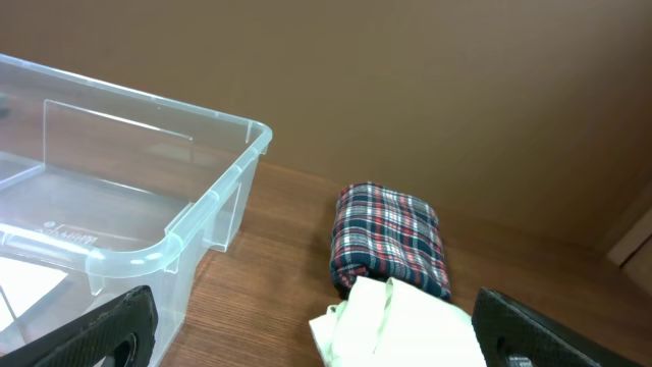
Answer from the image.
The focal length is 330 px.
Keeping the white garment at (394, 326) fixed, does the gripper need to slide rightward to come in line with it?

yes

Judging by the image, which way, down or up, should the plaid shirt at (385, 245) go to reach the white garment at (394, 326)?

down

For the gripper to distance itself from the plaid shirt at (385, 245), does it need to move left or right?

left

